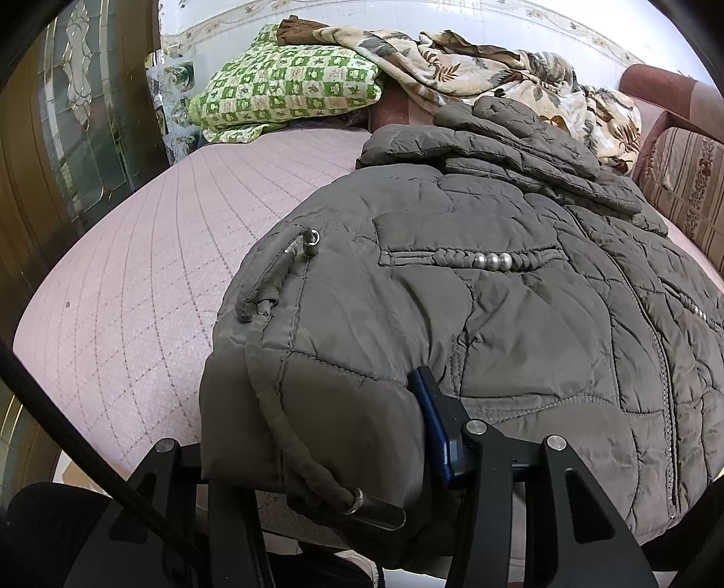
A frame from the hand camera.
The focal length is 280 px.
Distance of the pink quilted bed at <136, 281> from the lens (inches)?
Approximately 7.7 inches.

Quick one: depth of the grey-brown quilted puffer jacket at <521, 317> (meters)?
Approximately 0.126 meters.

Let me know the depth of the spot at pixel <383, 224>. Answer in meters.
Approximately 0.180 meters.

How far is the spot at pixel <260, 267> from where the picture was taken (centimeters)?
Approximately 10.7 centimeters.

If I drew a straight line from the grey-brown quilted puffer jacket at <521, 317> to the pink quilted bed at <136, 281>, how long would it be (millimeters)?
Approximately 298 millimeters.

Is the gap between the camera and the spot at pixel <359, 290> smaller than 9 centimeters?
No.

